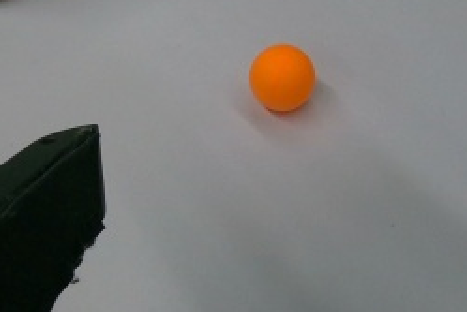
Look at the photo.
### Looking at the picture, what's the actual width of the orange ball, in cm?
3.7 cm

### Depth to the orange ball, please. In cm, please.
23.1 cm

